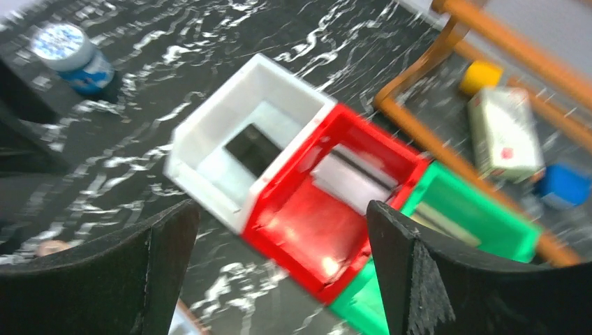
Measured along its longest side, the whitish box at x=505, y=133 is about 12.0 cm.
The round blue-and-white container at x=70, y=52 lies at roughly 38.3 cm from the camera.
The whitish box at x=505, y=133 and the round blue-and-white container at x=70, y=52 sit about 55.1 cm from each other.
The estimated depth of the whitish box at x=505, y=133 from the camera is 35.9 cm.
